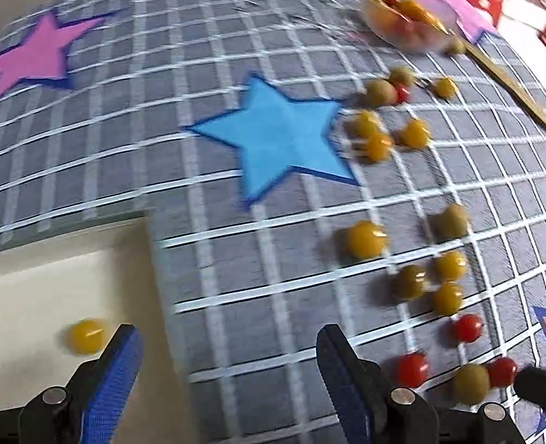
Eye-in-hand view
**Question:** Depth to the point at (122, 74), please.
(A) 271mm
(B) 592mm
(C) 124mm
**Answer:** A

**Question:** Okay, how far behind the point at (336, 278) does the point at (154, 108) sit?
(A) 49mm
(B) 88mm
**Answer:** A

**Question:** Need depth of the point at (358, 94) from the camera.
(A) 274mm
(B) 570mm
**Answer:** A

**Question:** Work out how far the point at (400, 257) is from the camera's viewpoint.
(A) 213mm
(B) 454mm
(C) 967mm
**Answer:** A

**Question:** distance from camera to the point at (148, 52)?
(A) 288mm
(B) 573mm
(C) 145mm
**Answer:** A

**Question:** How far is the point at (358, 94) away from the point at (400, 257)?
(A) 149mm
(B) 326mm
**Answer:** A

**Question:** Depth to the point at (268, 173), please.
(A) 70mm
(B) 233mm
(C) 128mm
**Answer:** B

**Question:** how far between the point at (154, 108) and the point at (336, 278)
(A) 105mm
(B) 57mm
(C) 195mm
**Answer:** C

